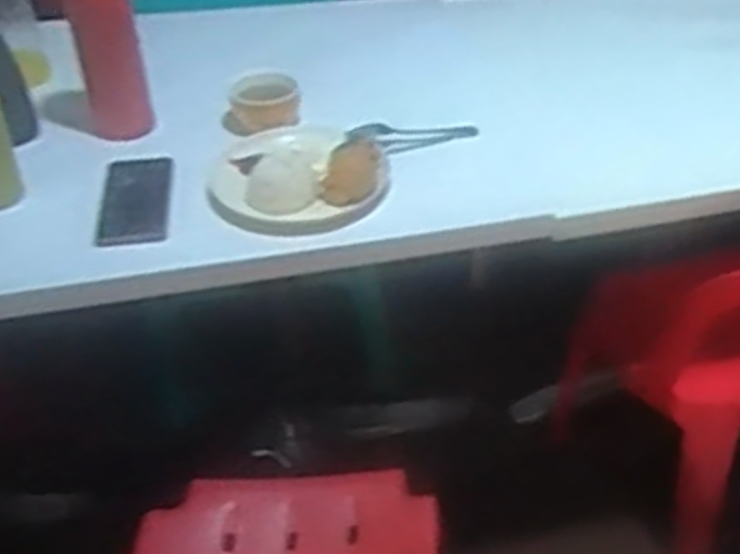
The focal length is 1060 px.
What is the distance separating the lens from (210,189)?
1434mm

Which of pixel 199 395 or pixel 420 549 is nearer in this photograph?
pixel 420 549

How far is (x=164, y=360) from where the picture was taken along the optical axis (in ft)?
6.456

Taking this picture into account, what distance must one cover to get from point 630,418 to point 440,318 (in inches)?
15.27

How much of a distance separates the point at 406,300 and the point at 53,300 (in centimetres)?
73.0

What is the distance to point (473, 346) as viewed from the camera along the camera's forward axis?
1981 mm

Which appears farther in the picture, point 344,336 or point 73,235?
point 344,336

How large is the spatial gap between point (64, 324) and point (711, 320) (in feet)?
3.464

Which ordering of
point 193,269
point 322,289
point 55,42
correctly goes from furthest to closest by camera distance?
point 322,289
point 55,42
point 193,269

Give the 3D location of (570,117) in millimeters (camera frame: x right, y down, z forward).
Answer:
(390, -316, 2067)

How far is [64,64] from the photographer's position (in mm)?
1678

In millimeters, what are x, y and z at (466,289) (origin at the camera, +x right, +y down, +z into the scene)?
(175, 23, 1934)

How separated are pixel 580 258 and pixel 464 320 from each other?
249mm

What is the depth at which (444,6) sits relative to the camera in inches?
77.80

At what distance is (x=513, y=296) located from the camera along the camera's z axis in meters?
1.930

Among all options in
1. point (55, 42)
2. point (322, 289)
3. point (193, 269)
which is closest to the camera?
point (193, 269)

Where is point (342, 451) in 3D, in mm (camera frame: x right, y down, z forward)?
(-39, 318, 2034)

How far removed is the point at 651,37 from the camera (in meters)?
2.001

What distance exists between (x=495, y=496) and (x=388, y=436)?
0.231 metres

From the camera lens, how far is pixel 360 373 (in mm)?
2000

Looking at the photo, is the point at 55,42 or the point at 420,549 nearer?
the point at 420,549

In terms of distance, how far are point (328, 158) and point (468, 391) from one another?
715 millimetres

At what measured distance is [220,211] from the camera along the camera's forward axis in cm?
139.8
